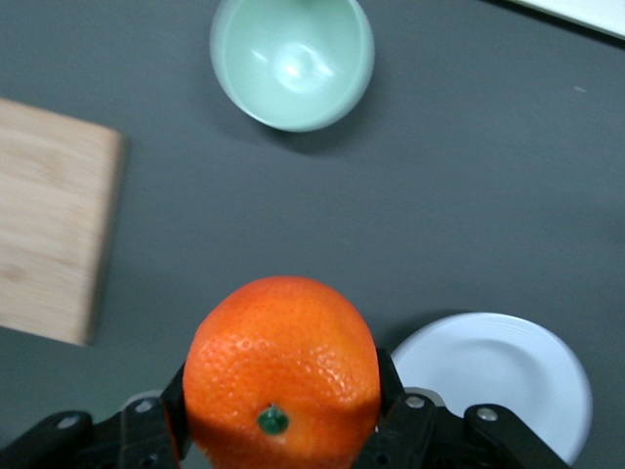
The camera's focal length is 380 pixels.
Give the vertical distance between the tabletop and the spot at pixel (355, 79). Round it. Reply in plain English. Its height is 0.04 m.
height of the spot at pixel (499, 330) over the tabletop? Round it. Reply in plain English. It's 0.02 m up.
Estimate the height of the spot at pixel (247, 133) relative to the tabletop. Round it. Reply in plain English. Its height is 0.00 m.
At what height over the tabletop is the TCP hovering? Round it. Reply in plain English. I'd estimate 0.24 m.
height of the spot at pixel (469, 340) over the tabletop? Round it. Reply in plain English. Its height is 0.02 m.
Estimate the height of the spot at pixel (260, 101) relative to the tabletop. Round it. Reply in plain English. It's 0.03 m up.
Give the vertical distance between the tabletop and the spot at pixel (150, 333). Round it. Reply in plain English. It's 0.00 m up.
